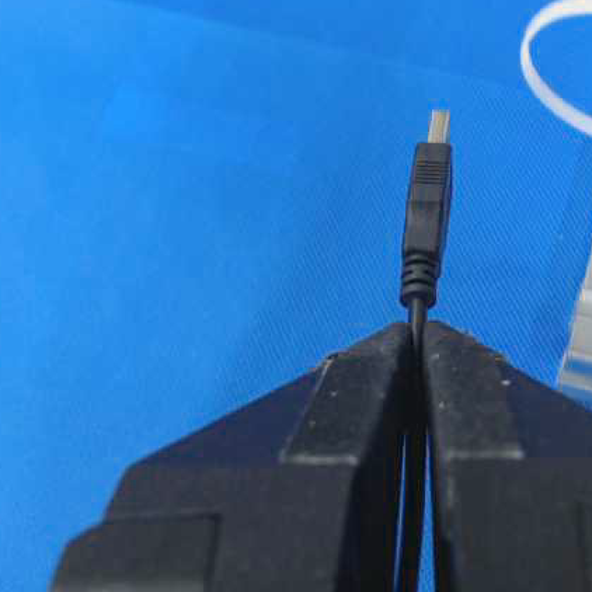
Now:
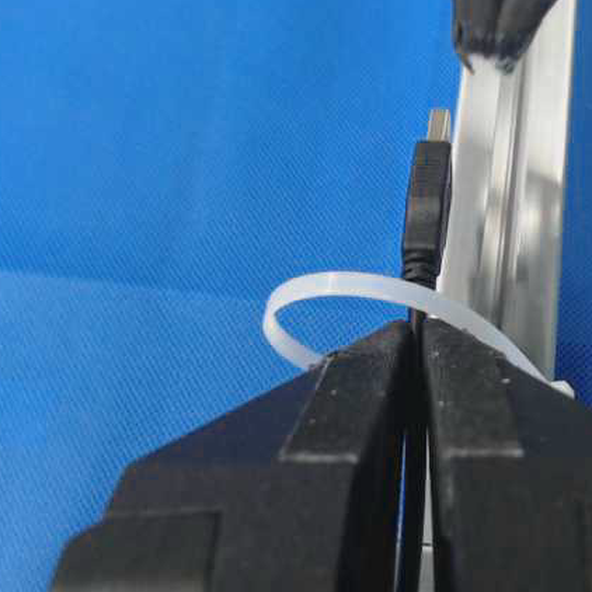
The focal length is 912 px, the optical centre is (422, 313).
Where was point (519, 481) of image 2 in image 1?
on the gripper
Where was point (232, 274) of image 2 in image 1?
[453, 55]
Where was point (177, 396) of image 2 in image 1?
[402, 145]
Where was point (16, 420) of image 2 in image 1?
[269, 147]
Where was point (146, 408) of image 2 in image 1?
[376, 151]
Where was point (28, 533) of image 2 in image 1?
[277, 233]
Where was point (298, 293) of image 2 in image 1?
[562, 9]
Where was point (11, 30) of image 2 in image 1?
out of view
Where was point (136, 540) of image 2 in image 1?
on the gripper
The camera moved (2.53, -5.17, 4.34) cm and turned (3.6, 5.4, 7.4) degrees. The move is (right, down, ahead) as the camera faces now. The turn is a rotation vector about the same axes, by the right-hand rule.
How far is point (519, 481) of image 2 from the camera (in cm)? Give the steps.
Match in image 1: it moves with the camera, so can't triangulate
Estimated depth: about 7.8 cm
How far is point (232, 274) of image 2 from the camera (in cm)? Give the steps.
Match in image 1: (453, 55)
Lens distortion: small
Corrected for the turn = (453, 55) rotated by (-3.6, -5.4, -7.4) degrees = (338, 119)
Shift in y = 119 - 274 = -155 px
Pixels from centre = 119 - 313 = -194 px
Depth = (focal length * move down - pixels from centre * move ahead) / shift = (912 * (-5.17) - (-194) * 4.34) / (-155) = (-4715.04 - (-841.96)) / (-155) = -3873.08 / (-155) = 25.0 cm
